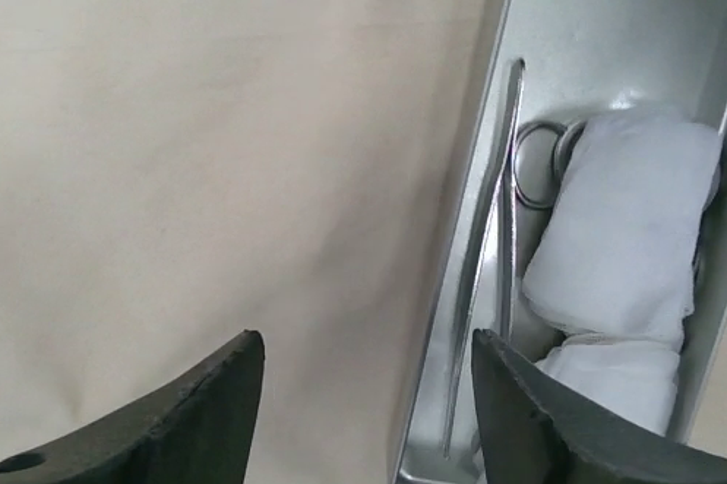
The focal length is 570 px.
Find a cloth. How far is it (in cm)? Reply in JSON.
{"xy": [610, 272], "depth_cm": 17.3}
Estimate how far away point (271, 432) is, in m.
0.20
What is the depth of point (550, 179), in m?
0.19
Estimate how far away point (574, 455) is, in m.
0.07
